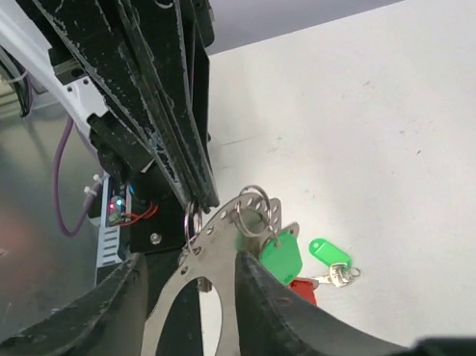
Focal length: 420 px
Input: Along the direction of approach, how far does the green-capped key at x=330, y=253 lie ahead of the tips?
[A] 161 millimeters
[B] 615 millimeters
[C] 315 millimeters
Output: A
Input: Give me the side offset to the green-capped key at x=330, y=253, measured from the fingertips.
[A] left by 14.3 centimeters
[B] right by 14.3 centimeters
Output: B
